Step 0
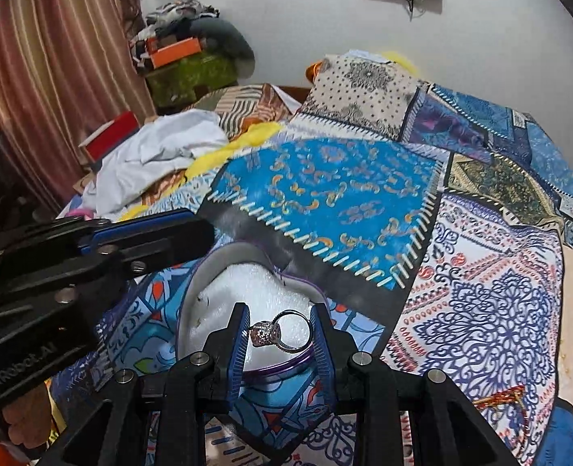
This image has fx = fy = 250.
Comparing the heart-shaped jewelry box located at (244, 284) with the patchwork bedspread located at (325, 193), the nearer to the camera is the heart-shaped jewelry box.
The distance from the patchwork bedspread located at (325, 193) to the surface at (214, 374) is 209 millimetres.
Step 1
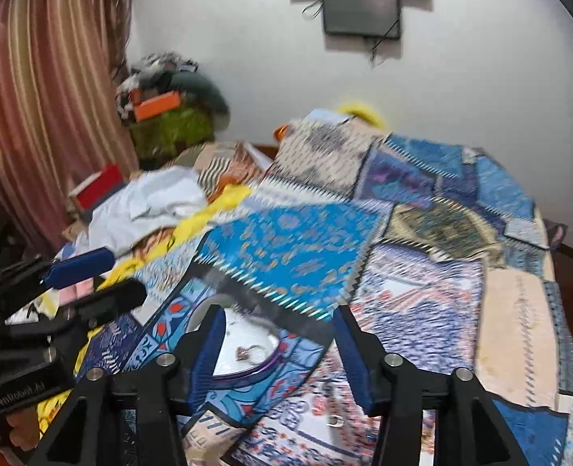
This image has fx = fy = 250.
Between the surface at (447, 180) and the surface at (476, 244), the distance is 284 millimetres.
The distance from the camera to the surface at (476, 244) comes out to 358 millimetres.
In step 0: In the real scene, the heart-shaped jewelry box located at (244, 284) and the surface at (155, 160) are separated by 568 millimetres, point to point.
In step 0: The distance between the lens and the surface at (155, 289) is 201 millimetres.
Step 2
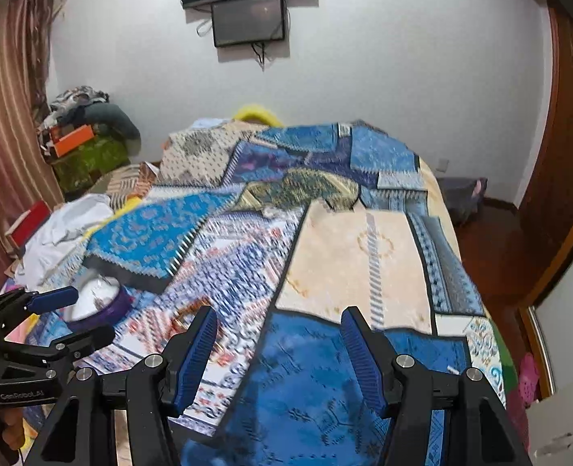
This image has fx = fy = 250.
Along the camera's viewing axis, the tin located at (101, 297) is 254 millimetres out.
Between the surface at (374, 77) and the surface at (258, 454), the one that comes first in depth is the surface at (258, 454).
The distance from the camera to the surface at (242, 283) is 250 millimetres.
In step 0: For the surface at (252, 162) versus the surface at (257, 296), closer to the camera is the surface at (257, 296).
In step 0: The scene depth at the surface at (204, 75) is 1214 millimetres.
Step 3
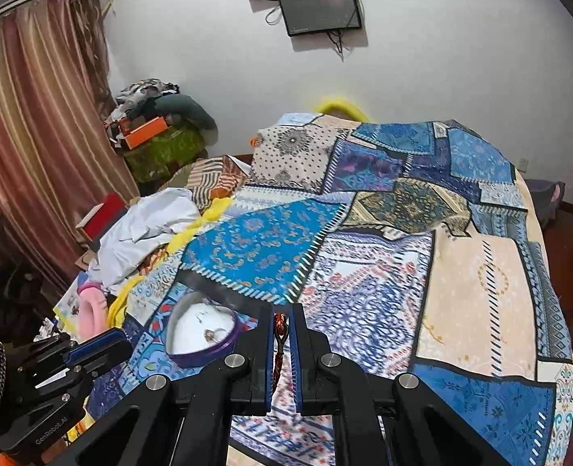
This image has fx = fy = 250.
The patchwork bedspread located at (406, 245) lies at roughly 296 millimetres from the camera.
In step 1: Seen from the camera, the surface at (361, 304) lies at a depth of 276 millimetres.
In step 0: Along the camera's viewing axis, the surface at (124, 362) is 152 millimetres out.
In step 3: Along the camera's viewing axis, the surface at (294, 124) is 689 millimetres out.
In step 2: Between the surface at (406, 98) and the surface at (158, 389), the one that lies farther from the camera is the surface at (406, 98).
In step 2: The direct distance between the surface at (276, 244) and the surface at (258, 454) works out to 223 millimetres.
